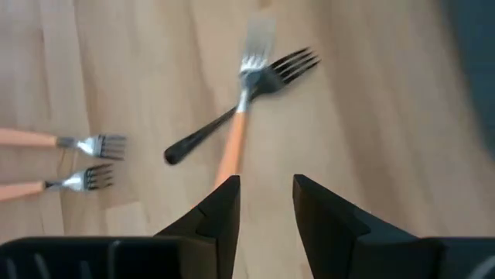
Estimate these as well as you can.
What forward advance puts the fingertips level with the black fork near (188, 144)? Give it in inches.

5.1

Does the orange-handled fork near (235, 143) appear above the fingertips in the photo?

yes

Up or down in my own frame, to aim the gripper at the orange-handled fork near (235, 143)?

down

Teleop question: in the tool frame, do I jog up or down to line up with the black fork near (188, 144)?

down

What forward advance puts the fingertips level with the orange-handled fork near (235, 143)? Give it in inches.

4.8

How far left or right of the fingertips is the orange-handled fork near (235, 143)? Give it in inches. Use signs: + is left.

0.8

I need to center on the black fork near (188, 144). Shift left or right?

left

